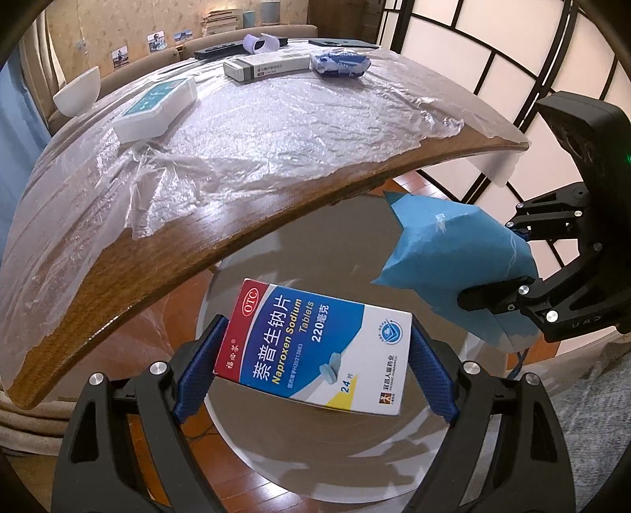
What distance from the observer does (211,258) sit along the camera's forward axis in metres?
0.102

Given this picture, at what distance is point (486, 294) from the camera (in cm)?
10.5

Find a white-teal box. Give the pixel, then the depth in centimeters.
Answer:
(158, 107), 12.5 centimeters

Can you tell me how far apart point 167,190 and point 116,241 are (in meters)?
0.041

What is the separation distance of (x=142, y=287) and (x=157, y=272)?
1.0 centimetres

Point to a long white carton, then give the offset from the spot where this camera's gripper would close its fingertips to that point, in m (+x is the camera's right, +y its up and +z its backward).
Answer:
[268, 65], offset (-0.048, 0.240, -0.066)

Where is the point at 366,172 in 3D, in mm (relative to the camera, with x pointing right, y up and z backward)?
(31, 50, -134)

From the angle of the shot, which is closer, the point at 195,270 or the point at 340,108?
the point at 195,270

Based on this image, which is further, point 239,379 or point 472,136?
point 472,136

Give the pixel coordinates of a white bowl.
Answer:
(77,95)

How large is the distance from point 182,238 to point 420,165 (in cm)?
15.5

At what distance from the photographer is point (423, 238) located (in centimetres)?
10.8

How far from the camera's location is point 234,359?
82mm

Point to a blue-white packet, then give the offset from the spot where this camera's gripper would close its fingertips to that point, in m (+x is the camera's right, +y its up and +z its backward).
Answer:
[341,63], offset (0.029, 0.236, -0.062)

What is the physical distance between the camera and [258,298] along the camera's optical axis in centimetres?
9.5

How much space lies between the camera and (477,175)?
3.290 feet

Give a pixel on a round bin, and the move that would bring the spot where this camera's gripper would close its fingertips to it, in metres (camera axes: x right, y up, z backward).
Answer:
(229, 438), offset (-0.055, -0.083, 0.012)

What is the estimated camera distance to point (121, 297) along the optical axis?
8.5cm

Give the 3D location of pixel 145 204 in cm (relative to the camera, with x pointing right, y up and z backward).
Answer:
(-9.3, 2.9, -10.9)

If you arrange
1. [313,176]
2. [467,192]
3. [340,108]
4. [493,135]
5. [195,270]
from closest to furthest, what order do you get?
1. [195,270]
2. [313,176]
3. [340,108]
4. [493,135]
5. [467,192]

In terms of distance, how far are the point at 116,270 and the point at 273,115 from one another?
5.80 inches

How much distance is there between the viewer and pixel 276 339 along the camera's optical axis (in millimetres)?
86

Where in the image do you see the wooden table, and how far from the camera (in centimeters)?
(118,276), 8.9 centimeters
